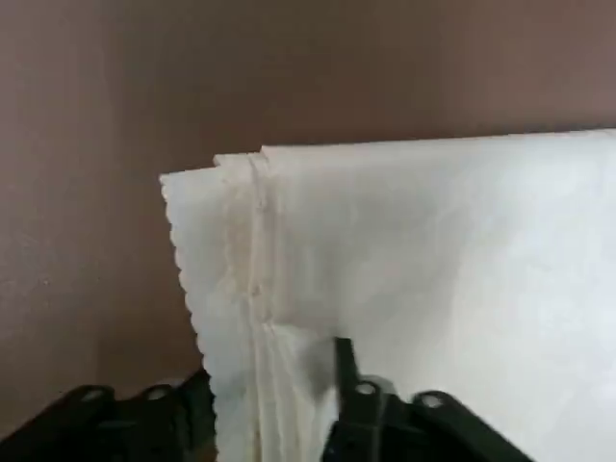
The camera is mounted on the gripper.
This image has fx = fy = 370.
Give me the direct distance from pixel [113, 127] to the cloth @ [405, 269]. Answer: 4.7 inches
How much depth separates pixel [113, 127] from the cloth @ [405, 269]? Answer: 0.9 inches
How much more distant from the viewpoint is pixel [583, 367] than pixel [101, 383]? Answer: 2.0 inches
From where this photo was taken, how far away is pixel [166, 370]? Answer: 5.4 inches
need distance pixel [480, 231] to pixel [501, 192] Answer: 0.8 inches
